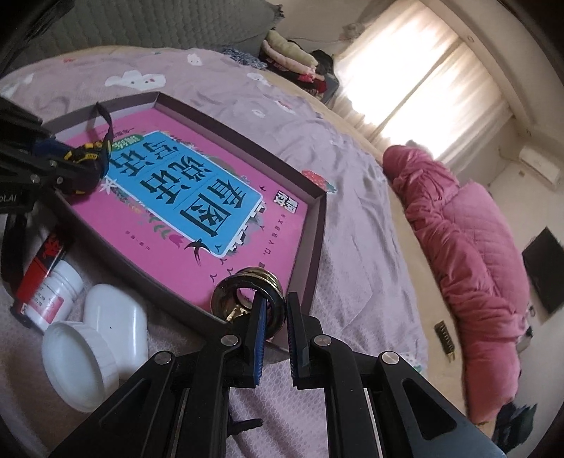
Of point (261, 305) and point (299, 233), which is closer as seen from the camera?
point (261, 305)

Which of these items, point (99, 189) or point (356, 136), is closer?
point (99, 189)

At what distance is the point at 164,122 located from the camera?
9.44 inches

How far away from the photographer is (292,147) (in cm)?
41.2

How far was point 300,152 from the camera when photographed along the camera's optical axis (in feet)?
1.391

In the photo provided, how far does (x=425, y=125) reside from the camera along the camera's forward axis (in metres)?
1.974

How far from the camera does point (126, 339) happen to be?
0.091 meters

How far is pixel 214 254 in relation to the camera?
0.544 ft

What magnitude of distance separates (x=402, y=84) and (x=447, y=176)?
6.614 ft

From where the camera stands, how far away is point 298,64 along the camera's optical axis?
1.324 m

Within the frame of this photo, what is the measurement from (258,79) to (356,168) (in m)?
0.556

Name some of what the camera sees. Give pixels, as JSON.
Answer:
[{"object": "red label", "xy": [53, 299]}, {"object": "brass ring fitting", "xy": [243, 292]}]

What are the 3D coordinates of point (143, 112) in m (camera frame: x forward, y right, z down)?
(0.228, -0.194, -0.187)

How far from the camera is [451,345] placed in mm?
302

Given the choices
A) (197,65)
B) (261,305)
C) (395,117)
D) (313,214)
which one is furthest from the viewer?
(395,117)

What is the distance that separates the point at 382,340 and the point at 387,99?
9.134 ft

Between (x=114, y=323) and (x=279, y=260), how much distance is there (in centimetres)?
14.6

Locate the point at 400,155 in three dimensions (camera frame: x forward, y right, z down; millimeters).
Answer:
(855, 582, -409)
